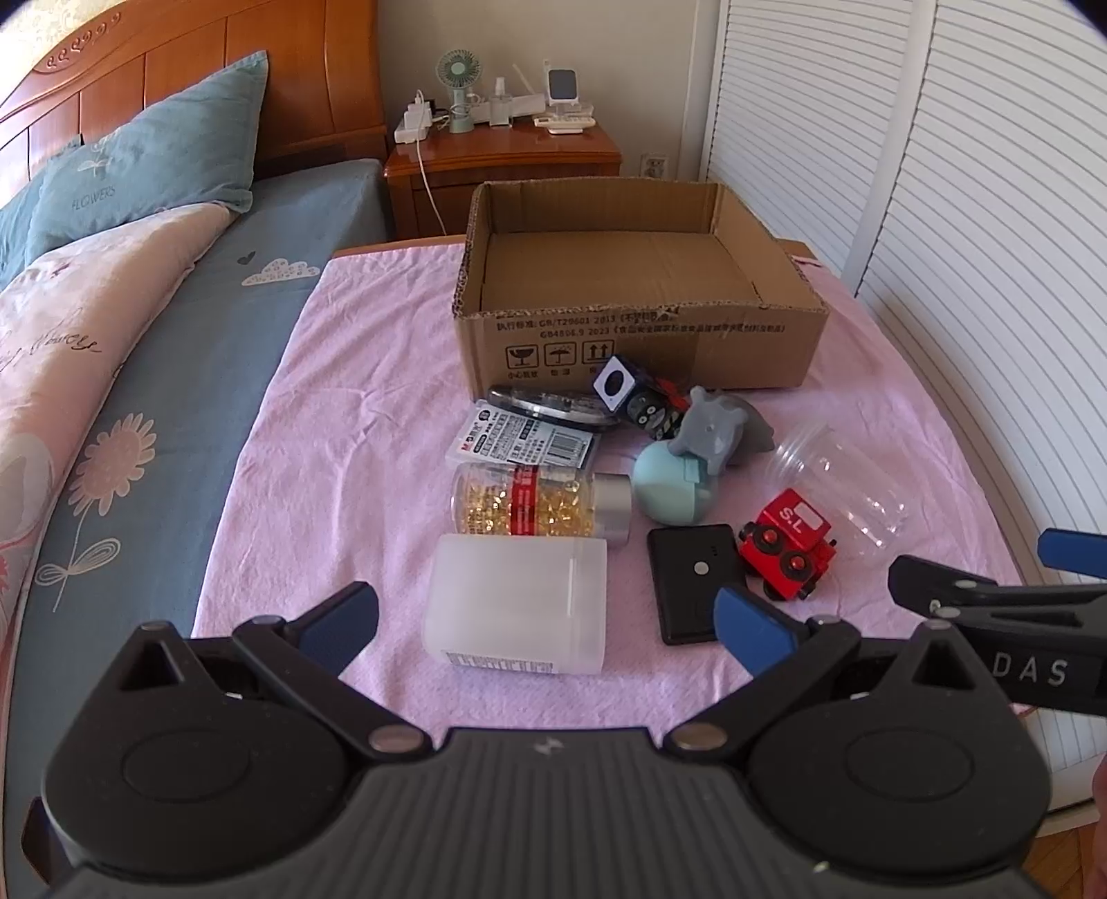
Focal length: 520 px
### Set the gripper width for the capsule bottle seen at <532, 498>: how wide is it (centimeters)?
3.6cm

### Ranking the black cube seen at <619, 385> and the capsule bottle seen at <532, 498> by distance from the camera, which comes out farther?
The black cube

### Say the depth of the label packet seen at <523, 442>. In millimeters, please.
323mm

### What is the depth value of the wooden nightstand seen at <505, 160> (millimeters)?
881mm

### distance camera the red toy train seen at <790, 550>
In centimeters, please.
25.5cm

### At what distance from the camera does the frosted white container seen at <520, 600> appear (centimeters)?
22.5cm

